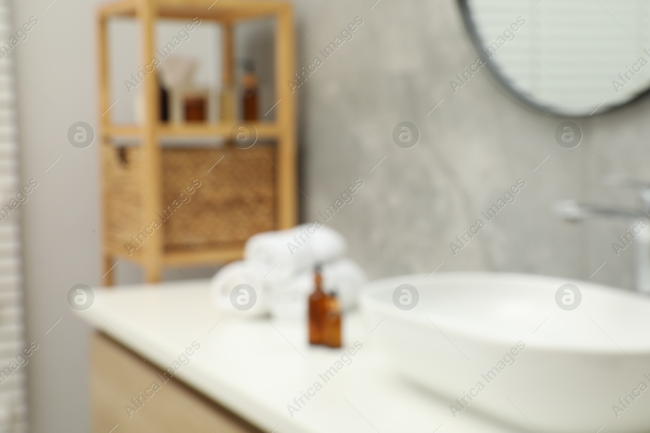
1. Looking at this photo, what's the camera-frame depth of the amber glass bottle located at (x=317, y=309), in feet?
5.3 feet
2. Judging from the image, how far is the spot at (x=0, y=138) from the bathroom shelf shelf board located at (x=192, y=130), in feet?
1.3 feet
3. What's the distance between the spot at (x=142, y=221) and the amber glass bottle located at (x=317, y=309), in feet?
1.8 feet
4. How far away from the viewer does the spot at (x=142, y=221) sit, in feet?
6.7 feet
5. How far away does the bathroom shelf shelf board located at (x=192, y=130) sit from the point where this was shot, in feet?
6.8 feet
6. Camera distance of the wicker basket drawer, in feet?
6.9 feet
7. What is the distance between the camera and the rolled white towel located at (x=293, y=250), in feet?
5.8 feet
